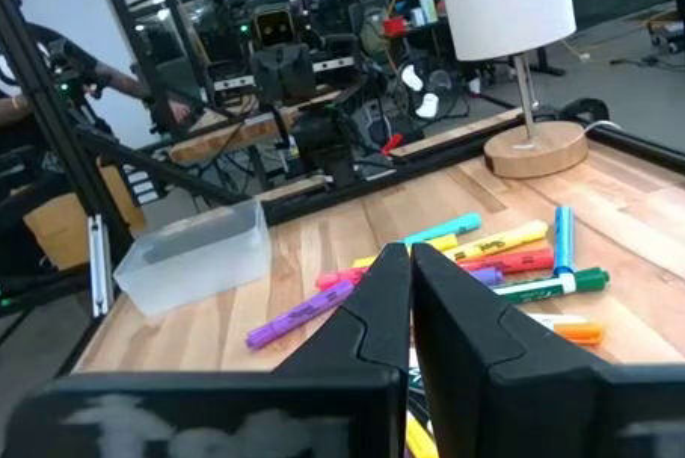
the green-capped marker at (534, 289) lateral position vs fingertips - Right by 13.1 cm
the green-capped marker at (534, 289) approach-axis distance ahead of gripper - 26.8 cm
